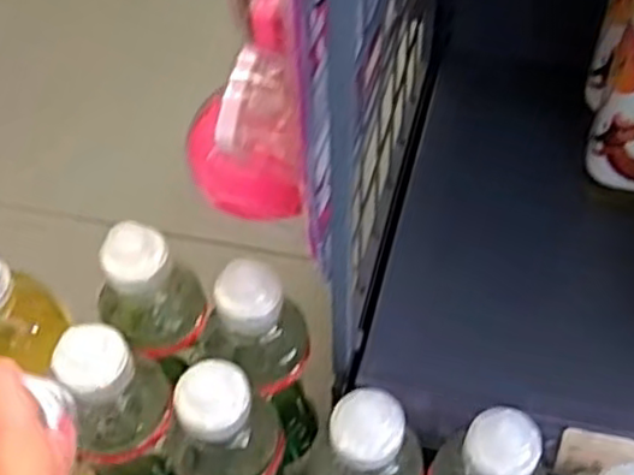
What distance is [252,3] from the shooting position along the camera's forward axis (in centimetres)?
33.3

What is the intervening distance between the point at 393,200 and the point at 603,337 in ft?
0.628

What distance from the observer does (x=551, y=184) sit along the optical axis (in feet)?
2.037

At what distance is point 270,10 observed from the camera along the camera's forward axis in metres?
0.329

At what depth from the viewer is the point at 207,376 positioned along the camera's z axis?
441 mm

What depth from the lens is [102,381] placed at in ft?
1.505

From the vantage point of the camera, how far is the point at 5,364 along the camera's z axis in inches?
9.38

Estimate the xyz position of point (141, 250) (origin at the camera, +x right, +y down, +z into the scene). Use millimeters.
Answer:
(-105, 8, 499)

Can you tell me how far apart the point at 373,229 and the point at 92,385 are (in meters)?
0.231

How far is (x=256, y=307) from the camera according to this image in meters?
0.483

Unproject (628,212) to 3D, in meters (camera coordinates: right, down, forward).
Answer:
(0.237, -0.019, 0.593)

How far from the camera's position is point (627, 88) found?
51.3 centimetres

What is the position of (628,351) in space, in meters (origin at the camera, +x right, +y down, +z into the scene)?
(0.233, 0.086, 0.581)

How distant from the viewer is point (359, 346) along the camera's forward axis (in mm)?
531

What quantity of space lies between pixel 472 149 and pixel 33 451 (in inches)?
18.98
